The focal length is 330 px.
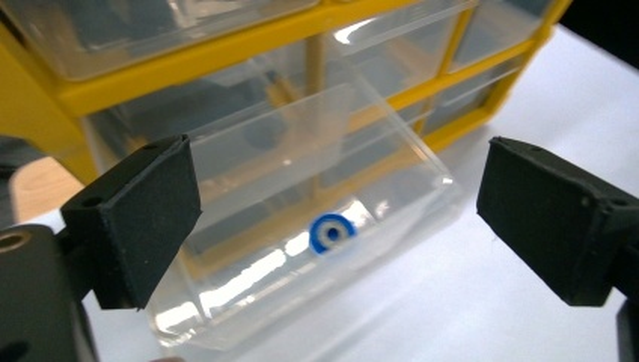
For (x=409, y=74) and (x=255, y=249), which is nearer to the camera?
(x=409, y=74)

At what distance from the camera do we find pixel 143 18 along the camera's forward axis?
124mm

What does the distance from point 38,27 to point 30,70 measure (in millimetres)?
14

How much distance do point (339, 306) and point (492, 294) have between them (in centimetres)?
14.1

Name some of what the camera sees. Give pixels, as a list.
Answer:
- clear plastic drawer [317, 242]

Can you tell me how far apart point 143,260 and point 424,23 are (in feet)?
0.680

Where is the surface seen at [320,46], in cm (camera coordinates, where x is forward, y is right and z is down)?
(17.9, 0.0, -7.4)

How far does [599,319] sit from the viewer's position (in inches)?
11.49

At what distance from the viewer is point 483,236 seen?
330 mm

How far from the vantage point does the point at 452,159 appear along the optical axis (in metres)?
0.383

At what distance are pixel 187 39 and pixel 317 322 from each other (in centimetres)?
23.6

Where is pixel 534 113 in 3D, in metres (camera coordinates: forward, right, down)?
(0.431, 0.285, -0.089)

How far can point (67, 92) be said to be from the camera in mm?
121

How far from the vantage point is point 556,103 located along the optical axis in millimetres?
444

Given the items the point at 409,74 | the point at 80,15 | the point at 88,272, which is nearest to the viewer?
the point at 88,272

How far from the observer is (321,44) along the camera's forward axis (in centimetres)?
17.7

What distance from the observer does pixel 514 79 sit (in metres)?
0.345

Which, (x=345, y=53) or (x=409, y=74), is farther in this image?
(x=409, y=74)
